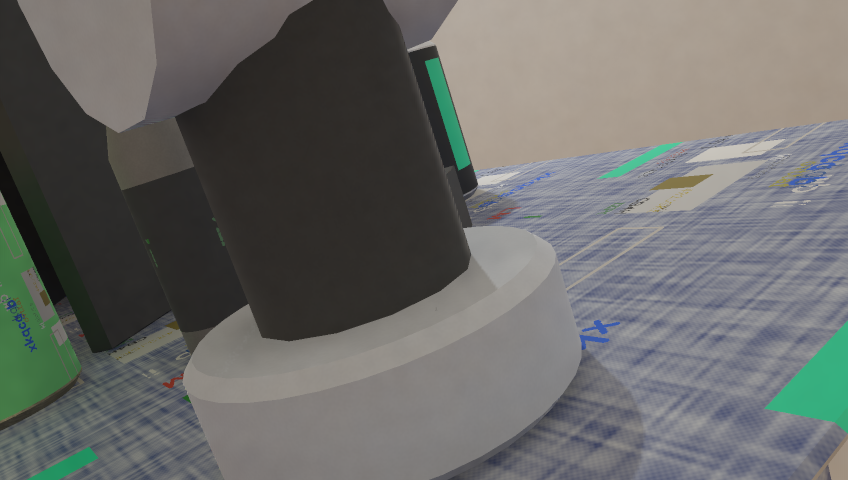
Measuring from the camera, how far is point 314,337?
167 mm

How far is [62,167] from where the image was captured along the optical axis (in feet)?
1.200

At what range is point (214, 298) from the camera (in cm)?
29.1

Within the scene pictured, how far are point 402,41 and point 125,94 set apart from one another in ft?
0.227

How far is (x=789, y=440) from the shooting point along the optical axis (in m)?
0.131

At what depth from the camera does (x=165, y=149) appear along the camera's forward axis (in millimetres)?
278

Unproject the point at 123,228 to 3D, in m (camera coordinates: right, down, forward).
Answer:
(-0.173, -0.007, 0.397)

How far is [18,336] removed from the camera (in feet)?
0.992

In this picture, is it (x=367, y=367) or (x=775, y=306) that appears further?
(x=775, y=306)

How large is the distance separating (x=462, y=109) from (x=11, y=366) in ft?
9.201

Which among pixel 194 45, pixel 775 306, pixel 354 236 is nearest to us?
pixel 194 45

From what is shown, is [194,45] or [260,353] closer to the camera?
[194,45]

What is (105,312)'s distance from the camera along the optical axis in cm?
37.0

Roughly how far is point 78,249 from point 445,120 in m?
0.235

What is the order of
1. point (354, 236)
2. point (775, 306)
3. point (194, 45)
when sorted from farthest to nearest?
point (775, 306) > point (354, 236) > point (194, 45)

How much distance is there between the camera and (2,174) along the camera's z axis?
23.13 inches

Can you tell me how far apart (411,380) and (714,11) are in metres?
2.645

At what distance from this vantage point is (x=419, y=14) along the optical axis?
7.20 inches

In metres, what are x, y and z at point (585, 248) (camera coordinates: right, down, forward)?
(0.067, 0.004, 0.285)

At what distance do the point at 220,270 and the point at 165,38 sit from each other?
0.560 ft

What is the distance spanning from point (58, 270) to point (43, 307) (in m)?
0.048

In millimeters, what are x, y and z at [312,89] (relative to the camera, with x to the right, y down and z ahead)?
(-25, -33, 153)
